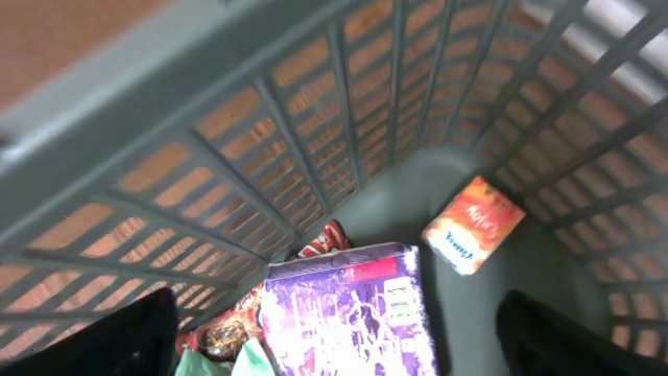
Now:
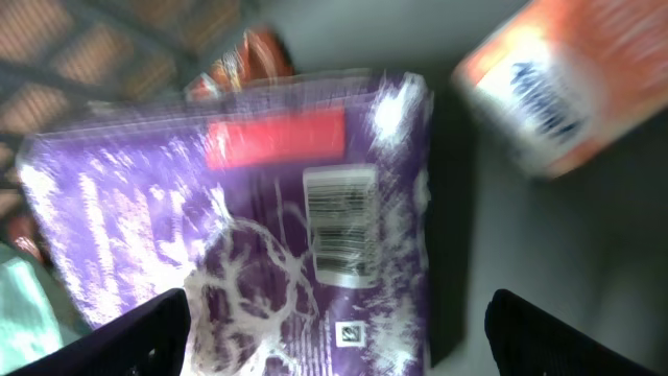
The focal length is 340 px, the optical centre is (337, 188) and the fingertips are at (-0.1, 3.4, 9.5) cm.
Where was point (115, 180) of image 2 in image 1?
[306, 293]
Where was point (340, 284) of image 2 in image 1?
[401, 324]
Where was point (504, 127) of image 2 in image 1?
[447, 256]
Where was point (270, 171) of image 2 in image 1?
[372, 282]
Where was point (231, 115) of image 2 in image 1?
[350, 262]
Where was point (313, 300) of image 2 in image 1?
[391, 334]
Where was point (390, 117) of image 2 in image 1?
[410, 258]
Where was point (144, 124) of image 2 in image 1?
[315, 269]
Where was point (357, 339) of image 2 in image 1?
[411, 347]
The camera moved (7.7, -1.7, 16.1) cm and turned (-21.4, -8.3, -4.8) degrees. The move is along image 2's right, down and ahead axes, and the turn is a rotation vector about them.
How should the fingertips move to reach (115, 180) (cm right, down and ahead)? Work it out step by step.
Match in image 1: (306, 293)
Lens distortion: small
Without the rotation = (306, 293) rotated by (21.4, 8.3, 4.8) degrees = (353, 162)
Parallax in x = 353 − 115 = 238 px
Pixels from centre = 353 − 337 = 16 px
Depth = (focal length × move right − pixels from centre × move ahead) / parallax = (340 × 7.7 − 16 × 16.1) / 238 = (2618 − 257.6) / 238 = 2360.4 / 238 = 9.9 cm
Right of the camera = (x − centre x) × depth / focal length = (115 − 337) × 9.9 / 340 = -6.5 cm
Down from the camera = (y − centre y) × depth / focal length = (180 − 188) × 9.9 / 340 = -0.2 cm
From the fingertips = (right, down, depth) − fingertips = (-6.5, -0.2, 9.9) − (-0.1, 3.4, 9.5) = (-6.4, -3.6, 0.4) cm
Between the fingers? no
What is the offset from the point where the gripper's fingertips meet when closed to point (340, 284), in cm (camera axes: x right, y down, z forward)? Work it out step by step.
Match in image 1: (401, 324)
Lens distortion: small
Without the rotation = (401, 324) rotated by (21.4, 8.3, 4.8) degrees = (441, 199)
Parallax in x = 441 − 340 = 101 px
Pixels from centre = 441 − 337 = 104 px
Depth = (focal length × move right − pixels from centre × move ahead) / parallax = (340 × 7.7 − 104 × 16.1) / 101 = (2618 − 1674.4) / 101 = 943.6 / 101 = 9.3 cm
Right of the camera = (x − centre x) × depth / focal length = (340 − 337) × 9.3 / 340 = 0.1 cm
Down from the camera = (y − centre y) × depth / focal length = (284 − 188) × 9.3 / 340 = 2.6 cm
From the fingertips = (right, down, depth) − fingertips = (0.1, 2.6, 9.3) − (-0.1, 3.4, 9.5) = (0.2, -0.8, -0.2) cm
Between the fingers? yes
